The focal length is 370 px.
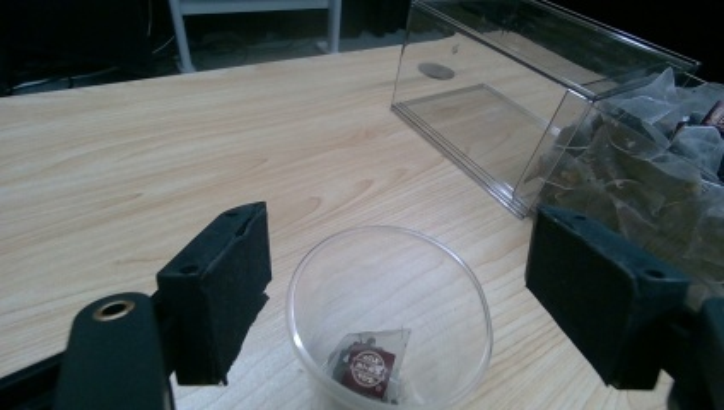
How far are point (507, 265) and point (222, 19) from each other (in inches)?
85.75

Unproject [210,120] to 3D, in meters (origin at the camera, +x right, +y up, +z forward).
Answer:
(-0.141, 0.079, 0.345)

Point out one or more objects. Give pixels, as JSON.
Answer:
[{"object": "small clear plastic cup", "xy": [390, 311]}]

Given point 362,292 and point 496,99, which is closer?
point 362,292

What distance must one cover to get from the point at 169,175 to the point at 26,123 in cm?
14.1

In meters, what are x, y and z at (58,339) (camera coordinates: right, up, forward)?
(-0.157, -0.069, 0.191)

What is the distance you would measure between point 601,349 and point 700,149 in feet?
0.79

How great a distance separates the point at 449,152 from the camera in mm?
348

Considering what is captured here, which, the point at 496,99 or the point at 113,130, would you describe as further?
the point at 113,130

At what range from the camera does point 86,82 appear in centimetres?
145.4

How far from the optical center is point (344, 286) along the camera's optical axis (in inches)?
6.61

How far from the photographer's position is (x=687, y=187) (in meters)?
0.21

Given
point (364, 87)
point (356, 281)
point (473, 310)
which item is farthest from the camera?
point (364, 87)

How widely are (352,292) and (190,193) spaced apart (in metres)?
0.17

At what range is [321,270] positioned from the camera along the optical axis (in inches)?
5.79

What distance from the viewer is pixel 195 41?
1.85m

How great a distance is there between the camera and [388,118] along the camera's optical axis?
0.39 meters

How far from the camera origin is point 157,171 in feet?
0.94
